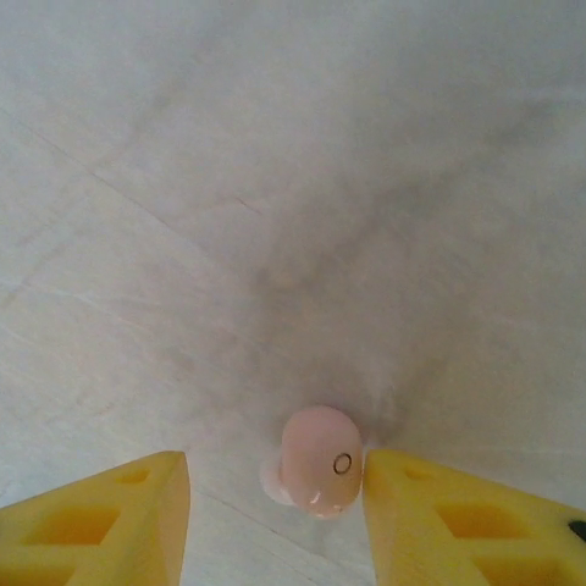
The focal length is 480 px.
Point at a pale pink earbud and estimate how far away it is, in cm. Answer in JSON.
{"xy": [321, 464], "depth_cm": 9.3}
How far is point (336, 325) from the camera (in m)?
0.090
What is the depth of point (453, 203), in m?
0.074
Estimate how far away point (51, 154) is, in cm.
9.7
